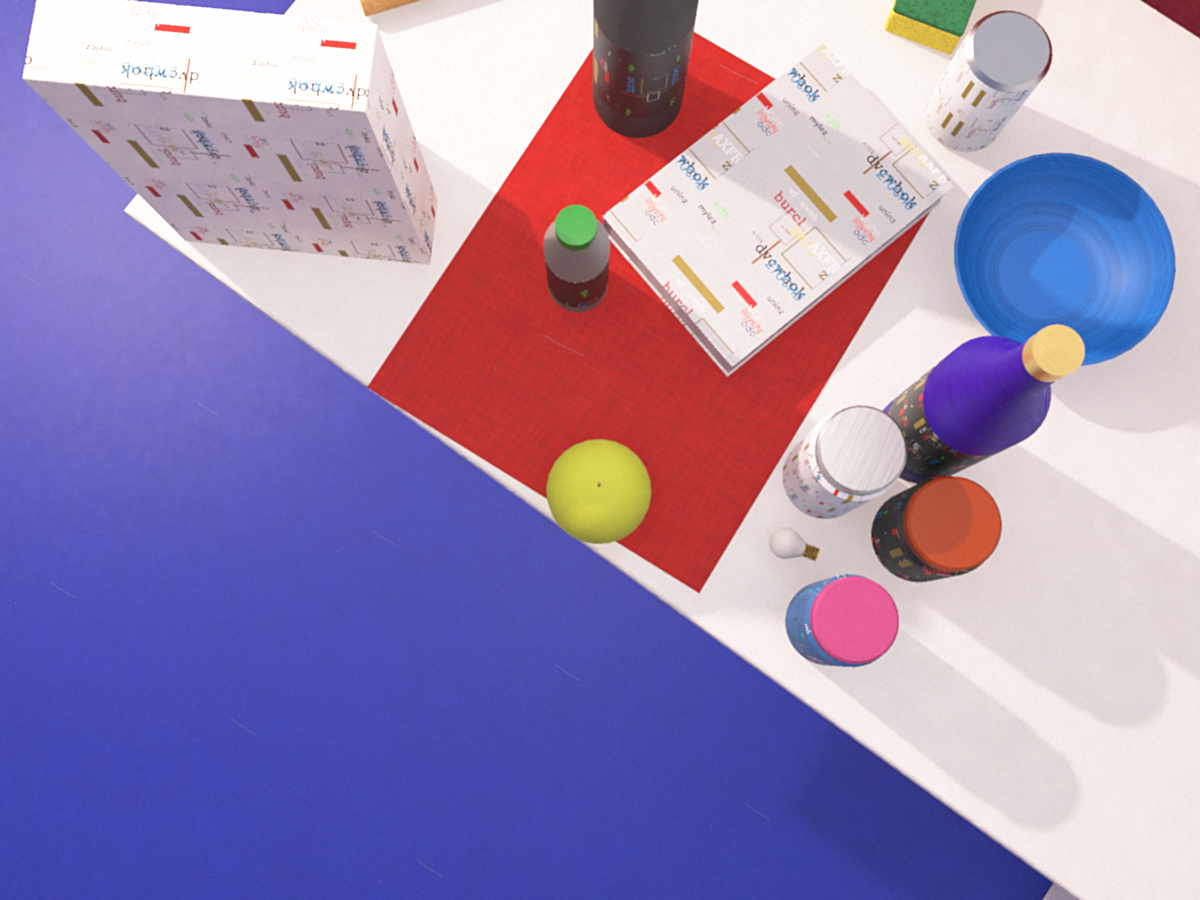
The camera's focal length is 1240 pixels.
Which one is more distant from the lens: the jar at (936, 529) or the bowl at (1065, 253)?
Answer: Farther: the bowl
What's the camera's distance to the box at (242, 123)? Answer in cm.
Answer: It's about 76.9 centimeters away.
i need the depth for point (559, 49)
Answer in cm.
Answer: Around 105.9 centimeters.
What depth does the camera see point (848, 123) at? Answer in cm.
Answer: It's about 101.1 centimeters away.
